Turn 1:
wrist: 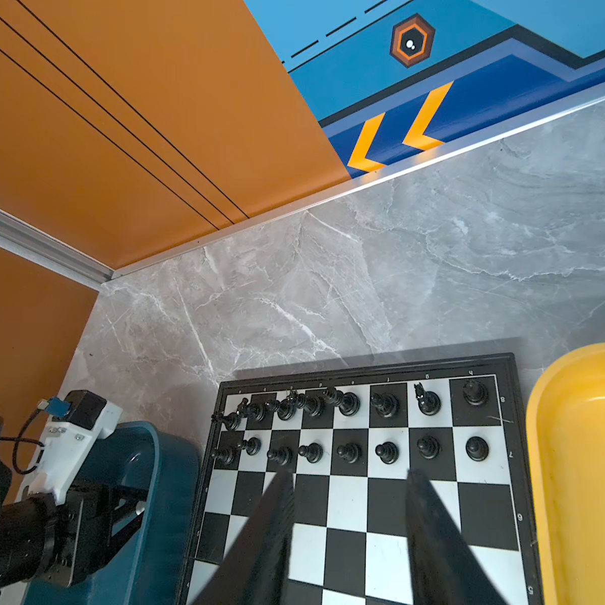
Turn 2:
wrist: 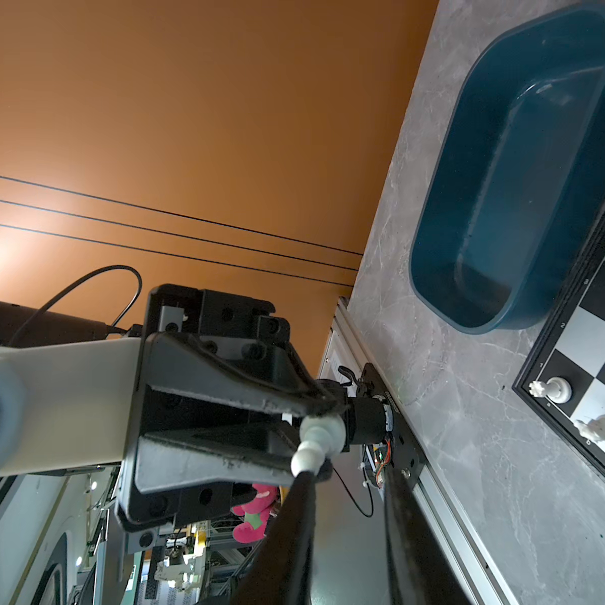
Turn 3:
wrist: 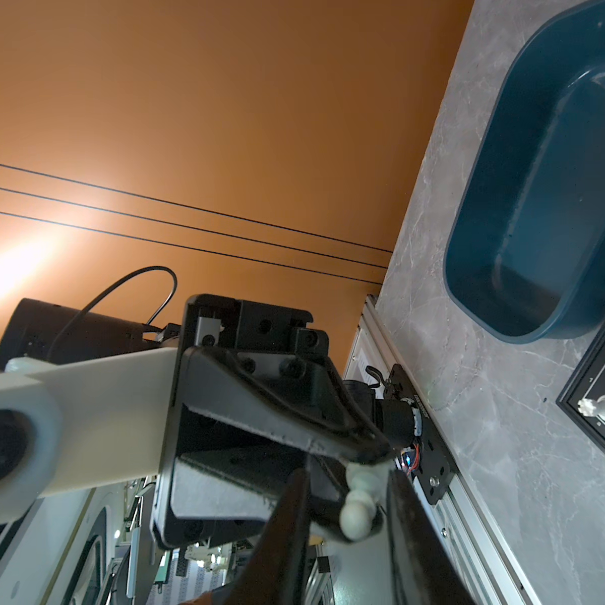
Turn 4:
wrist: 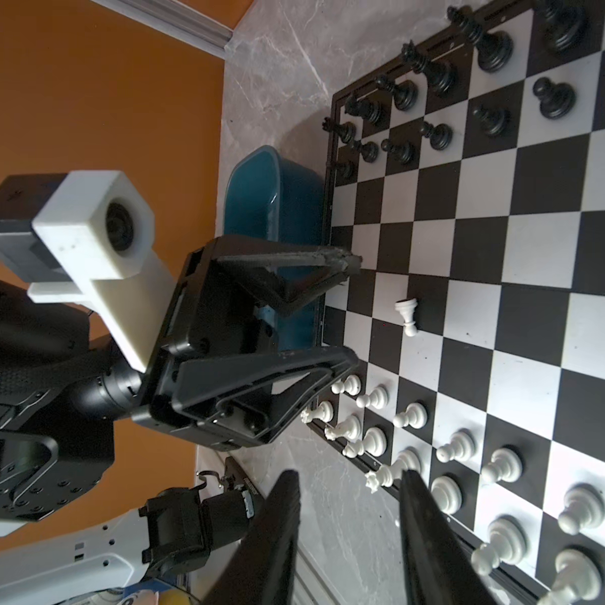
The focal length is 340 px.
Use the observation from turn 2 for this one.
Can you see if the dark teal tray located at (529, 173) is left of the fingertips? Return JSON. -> {"answer": false}
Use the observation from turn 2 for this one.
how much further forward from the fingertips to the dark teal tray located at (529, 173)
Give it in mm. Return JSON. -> {"answer_mm": 287}
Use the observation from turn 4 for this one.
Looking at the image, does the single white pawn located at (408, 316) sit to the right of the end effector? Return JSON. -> {"answer": true}
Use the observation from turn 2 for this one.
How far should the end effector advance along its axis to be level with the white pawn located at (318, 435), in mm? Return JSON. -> {"answer_mm": 15}
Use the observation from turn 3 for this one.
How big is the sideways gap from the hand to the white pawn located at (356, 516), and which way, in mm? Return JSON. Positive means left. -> {"left_mm": -4}
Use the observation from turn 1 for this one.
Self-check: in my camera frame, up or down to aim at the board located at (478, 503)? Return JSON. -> {"answer": "down"}
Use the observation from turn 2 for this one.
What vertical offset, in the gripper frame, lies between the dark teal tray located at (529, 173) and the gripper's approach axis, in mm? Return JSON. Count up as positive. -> {"up_mm": 35}
